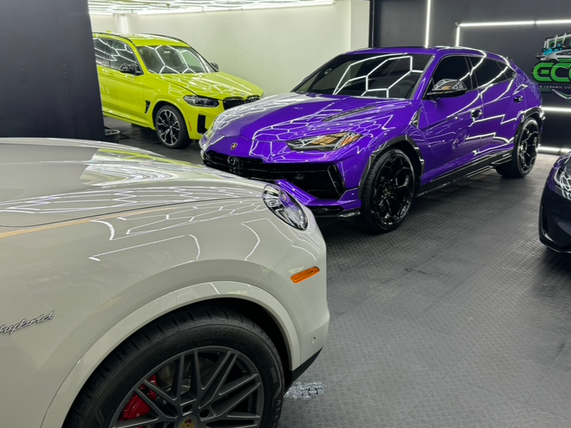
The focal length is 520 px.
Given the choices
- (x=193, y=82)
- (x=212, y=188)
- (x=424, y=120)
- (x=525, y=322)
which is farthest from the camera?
(x=193, y=82)

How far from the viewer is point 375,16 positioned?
10.1m

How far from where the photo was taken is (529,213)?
5.02m

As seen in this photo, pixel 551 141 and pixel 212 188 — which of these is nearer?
pixel 212 188

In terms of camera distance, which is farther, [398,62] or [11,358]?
[398,62]

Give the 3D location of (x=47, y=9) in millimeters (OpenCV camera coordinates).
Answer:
(-2091, -1805, 4819)

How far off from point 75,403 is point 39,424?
3.9 inches

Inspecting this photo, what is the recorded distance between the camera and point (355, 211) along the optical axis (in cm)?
410

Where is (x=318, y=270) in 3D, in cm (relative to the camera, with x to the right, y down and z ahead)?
(12, 20, 186)

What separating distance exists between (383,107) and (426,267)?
143cm

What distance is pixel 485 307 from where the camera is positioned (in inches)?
124

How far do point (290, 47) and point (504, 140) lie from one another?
7149 mm

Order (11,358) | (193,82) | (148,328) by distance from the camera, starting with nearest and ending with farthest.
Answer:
(11,358), (148,328), (193,82)

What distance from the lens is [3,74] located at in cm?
471

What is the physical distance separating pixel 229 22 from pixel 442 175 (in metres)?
9.79

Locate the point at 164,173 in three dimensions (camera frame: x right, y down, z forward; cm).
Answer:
(-43, -14, 190)

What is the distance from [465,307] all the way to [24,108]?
4.15 metres

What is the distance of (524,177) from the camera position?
6.54 meters

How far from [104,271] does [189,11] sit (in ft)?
45.1

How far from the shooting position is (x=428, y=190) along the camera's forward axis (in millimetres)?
4757

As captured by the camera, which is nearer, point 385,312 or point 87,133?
point 385,312

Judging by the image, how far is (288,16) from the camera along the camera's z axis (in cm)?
1163

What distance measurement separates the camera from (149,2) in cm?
1155
